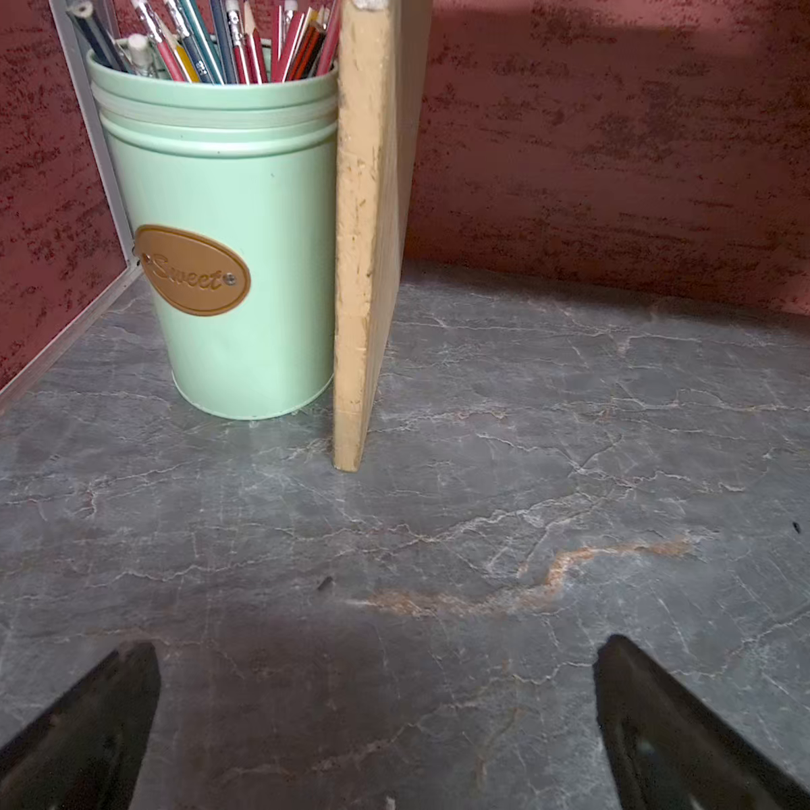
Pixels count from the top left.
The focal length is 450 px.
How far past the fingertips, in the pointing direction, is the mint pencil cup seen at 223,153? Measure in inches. 5.2
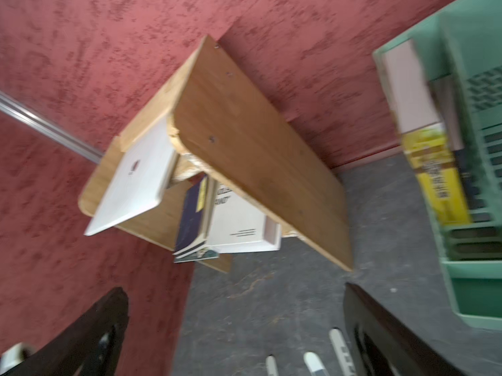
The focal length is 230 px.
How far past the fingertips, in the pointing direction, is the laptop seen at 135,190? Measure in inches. 9.7
